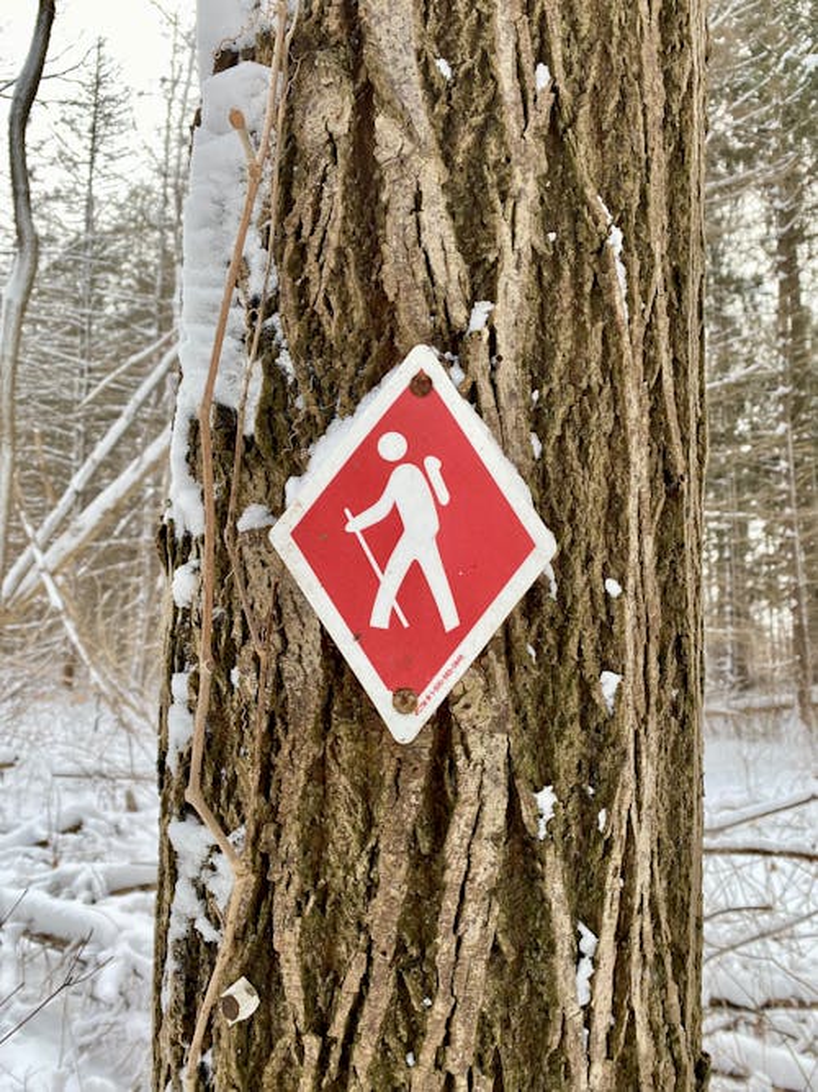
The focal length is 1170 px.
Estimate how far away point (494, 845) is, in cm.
51.8
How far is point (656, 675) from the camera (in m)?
0.57
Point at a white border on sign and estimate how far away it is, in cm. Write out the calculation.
Position in the image: (489, 614)
Edges: (404, 742), (427, 349)
Span in the image = sqrt((427 - 404)^2 + (742 - 349)^2) = 394 px
True span: about 17.8 cm
Depth = focal length * true span / span in the image = 1170 * 17.8 / 394 = 52.9 cm
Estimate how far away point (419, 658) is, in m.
0.52
